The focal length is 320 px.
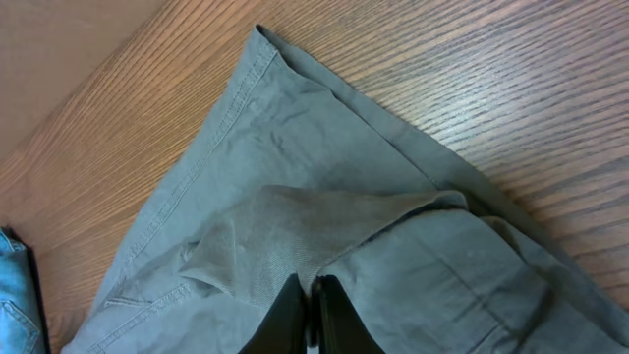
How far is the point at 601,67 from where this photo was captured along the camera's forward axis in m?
0.156

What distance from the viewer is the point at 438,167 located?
19.2 centimetres

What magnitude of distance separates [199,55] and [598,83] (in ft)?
0.919

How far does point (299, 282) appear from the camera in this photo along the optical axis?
0.282 ft

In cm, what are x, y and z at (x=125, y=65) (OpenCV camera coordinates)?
(-19.6, -11.6, 33.3)

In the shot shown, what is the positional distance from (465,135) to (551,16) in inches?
2.84

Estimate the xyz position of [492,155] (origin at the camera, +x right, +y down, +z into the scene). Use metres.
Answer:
(0.103, -0.011, 0.180)

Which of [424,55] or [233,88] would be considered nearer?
[424,55]

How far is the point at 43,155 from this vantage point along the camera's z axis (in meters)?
0.428

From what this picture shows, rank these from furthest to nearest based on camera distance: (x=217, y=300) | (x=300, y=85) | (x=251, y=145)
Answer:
(x=217, y=300) > (x=251, y=145) > (x=300, y=85)

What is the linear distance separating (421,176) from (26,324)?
0.551m

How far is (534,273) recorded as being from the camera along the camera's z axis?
0.165 metres

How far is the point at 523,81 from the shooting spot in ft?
0.562

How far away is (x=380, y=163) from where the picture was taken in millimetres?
210

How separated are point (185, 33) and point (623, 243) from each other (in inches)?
13.44

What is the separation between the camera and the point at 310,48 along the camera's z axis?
0.231 metres

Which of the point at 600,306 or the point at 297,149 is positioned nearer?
the point at 600,306
